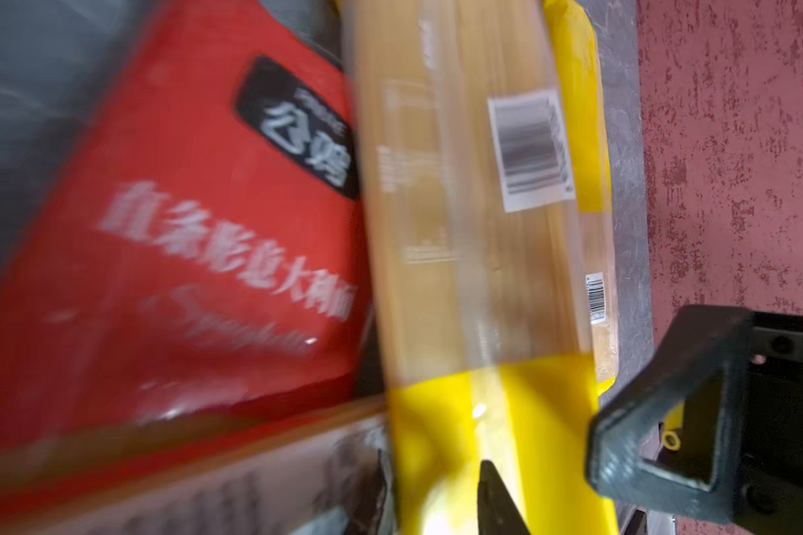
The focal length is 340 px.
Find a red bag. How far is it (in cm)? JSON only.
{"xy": [182, 295], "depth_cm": 7.4}
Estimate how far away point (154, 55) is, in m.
0.077
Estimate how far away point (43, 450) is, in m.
0.060
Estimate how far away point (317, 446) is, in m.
0.084
